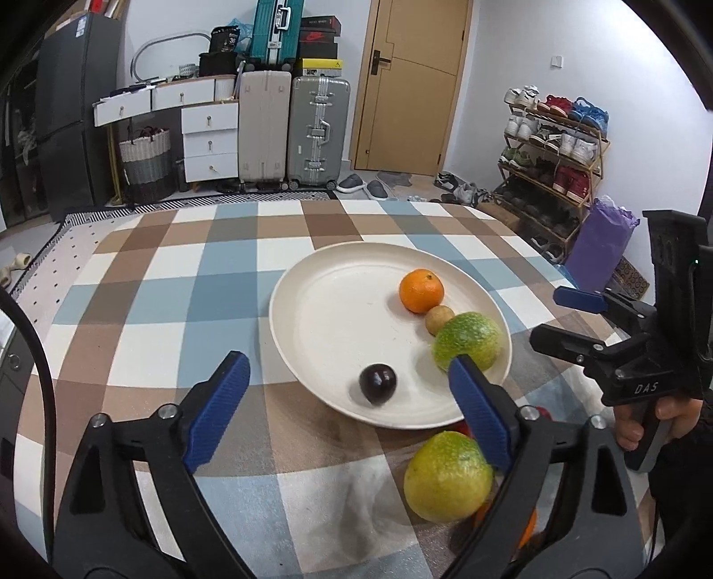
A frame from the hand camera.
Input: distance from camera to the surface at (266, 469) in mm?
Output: About 125 millimetres.
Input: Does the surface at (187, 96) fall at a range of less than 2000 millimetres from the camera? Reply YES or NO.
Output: YES.
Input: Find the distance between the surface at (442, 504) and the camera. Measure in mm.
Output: About 89 millimetres.
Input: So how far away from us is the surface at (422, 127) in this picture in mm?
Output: About 2094 millimetres.
